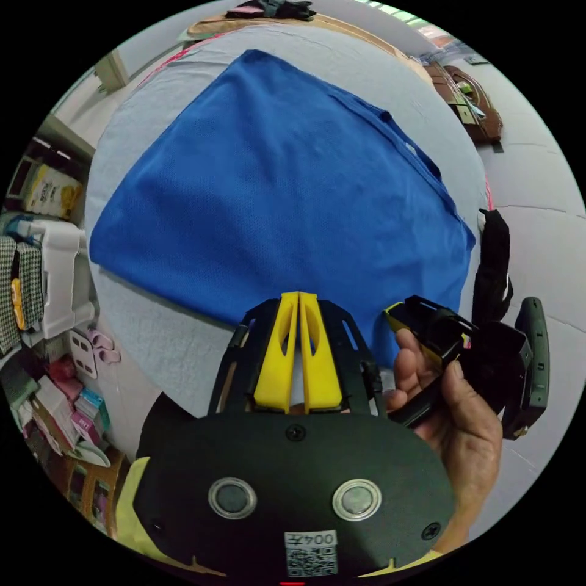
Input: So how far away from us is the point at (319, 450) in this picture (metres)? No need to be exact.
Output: In this image, the depth of the point at (319, 450) is roughly 0.04 metres.
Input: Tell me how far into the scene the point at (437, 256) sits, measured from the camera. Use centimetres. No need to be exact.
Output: From where the picture was taken, the point at (437, 256) is about 24 centimetres away.
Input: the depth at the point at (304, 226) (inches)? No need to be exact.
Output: In camera coordinates, the point at (304, 226) has a depth of 7 inches.
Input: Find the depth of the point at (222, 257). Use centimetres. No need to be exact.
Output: The distance between the lens and the point at (222, 257) is 15 centimetres.
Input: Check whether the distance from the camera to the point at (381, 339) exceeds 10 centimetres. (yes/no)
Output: yes
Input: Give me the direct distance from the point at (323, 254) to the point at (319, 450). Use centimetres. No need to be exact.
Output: The estimated distance from the point at (319, 450) to the point at (323, 254) is 17 centimetres.
